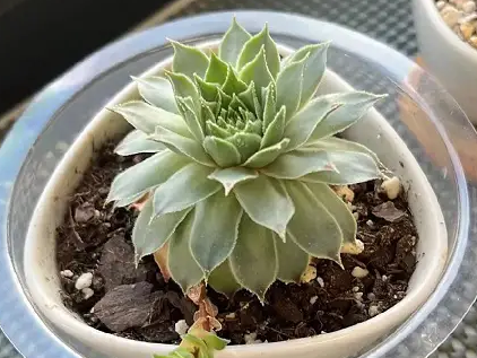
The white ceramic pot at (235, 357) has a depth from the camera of 0.27 metres.
